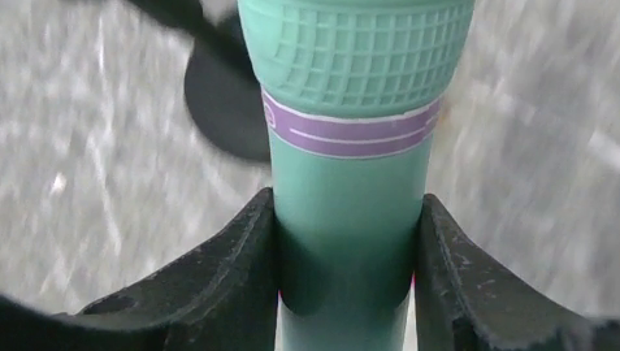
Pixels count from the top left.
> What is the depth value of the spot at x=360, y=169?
104mm
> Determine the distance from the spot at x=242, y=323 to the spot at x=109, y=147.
336mm
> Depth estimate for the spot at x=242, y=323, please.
93mm
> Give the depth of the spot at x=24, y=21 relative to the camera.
444mm
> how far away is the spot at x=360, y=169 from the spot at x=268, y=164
260mm
